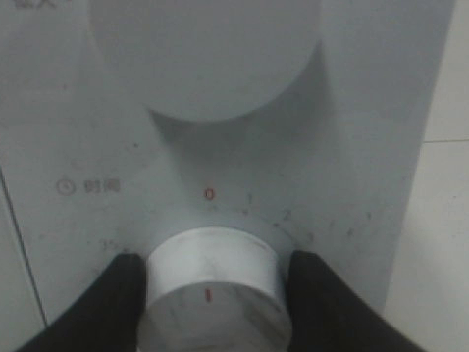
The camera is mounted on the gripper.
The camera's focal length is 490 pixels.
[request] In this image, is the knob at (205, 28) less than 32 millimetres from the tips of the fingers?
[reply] No
